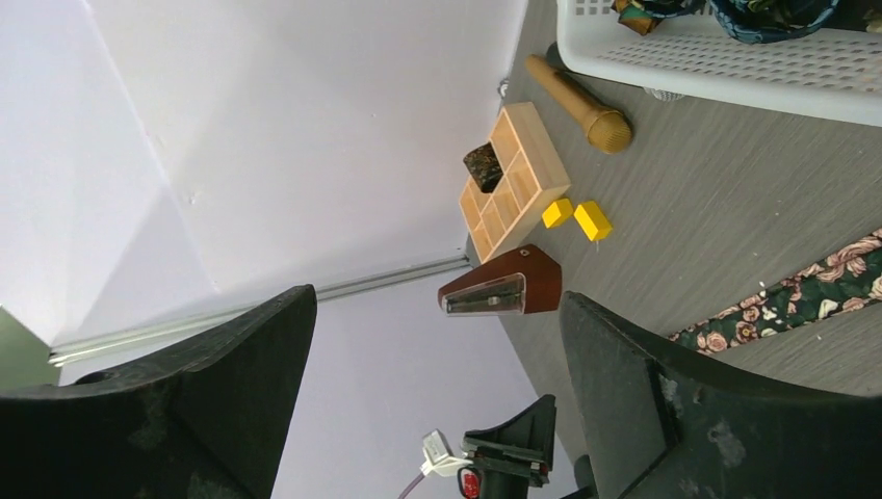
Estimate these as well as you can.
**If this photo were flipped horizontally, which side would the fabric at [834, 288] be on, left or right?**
Left

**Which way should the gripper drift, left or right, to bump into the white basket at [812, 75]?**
Right

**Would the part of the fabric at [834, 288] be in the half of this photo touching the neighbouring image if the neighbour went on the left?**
No

